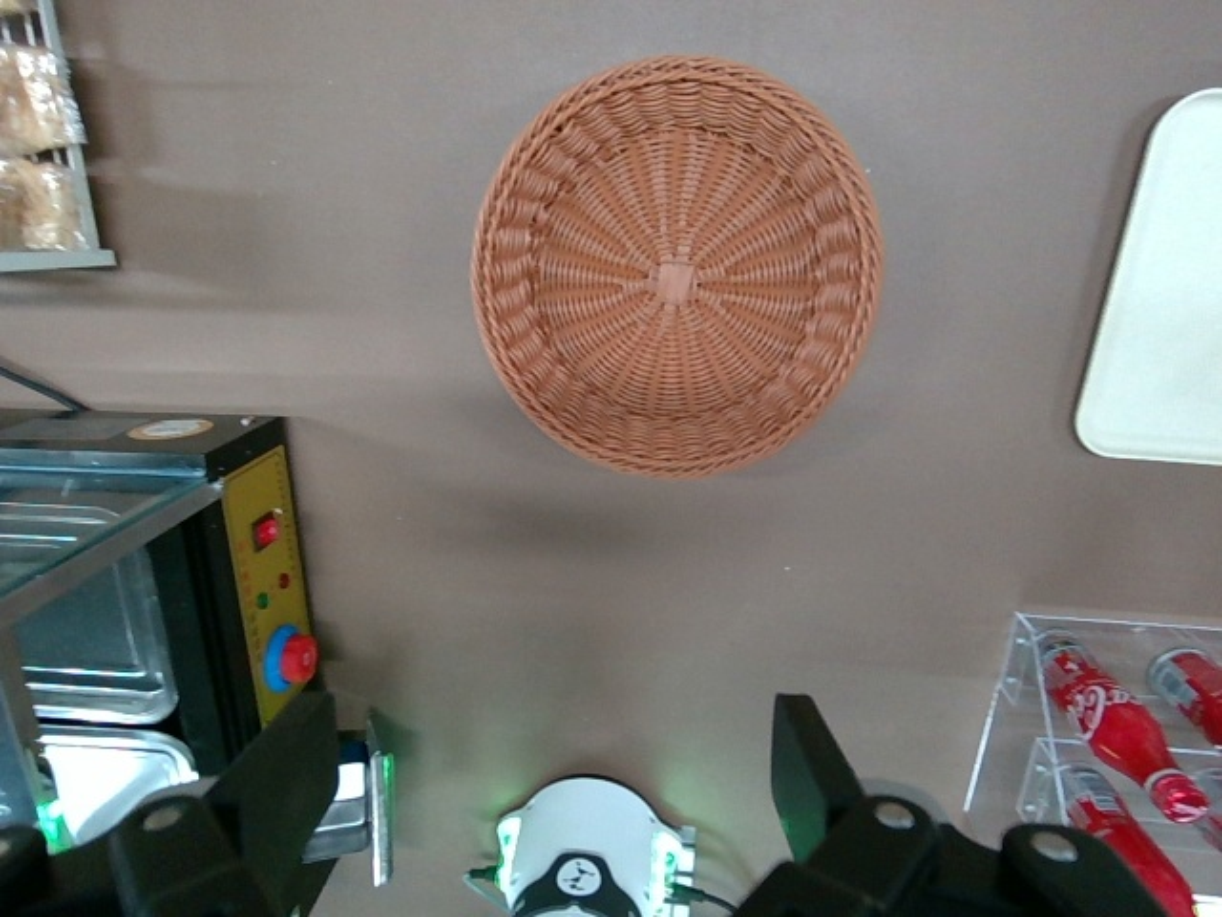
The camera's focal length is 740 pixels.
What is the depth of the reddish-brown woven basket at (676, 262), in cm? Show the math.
Actual size: about 29.1 cm
Edge pixels: (675, 58), (675, 476)
Size in pixels = 476 - 58 = 418 px
Distance from the camera = focal length * actual size / size in pixels = 740 * 29.1 / 418 = 51.5 cm
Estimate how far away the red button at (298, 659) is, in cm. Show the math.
Actual size: about 4.0 cm
Edge pixels: (298, 635), (298, 682)
Size in pixels = 682 - 635 = 47 px
Distance from the camera = focal length * actual size / size in pixels = 740 * 4.0 / 47 = 63.0 cm
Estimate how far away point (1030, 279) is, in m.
0.560
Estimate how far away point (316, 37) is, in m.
0.548
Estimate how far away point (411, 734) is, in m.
0.742
